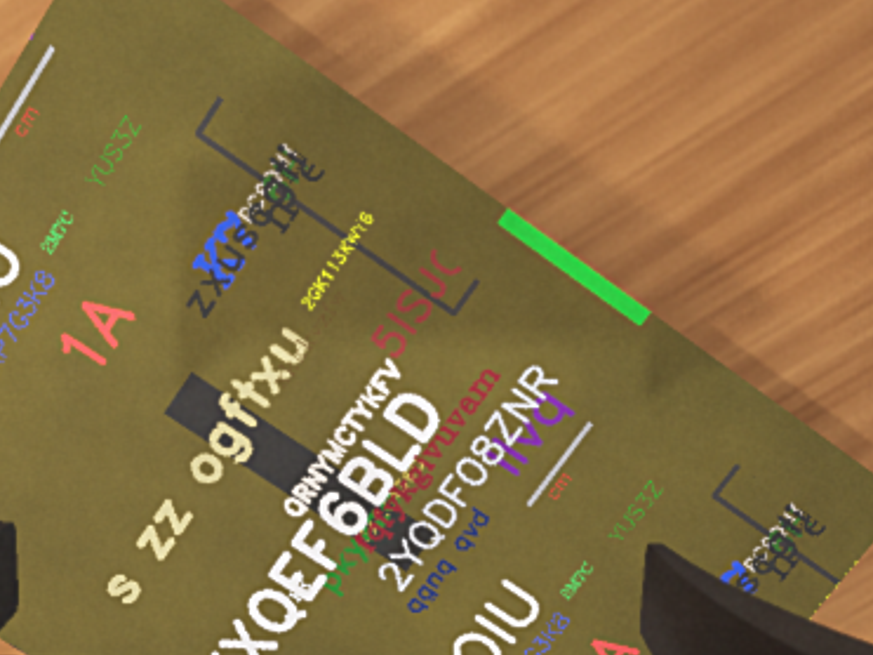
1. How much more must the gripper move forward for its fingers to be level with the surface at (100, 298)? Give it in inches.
2.4 in
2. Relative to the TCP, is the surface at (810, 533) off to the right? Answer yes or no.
yes
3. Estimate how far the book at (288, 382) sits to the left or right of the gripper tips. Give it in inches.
0.6 in left
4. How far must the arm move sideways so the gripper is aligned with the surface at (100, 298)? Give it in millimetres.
60 mm left
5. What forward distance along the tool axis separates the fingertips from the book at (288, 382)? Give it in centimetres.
6.4 cm
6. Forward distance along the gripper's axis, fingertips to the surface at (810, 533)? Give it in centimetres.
6.9 cm
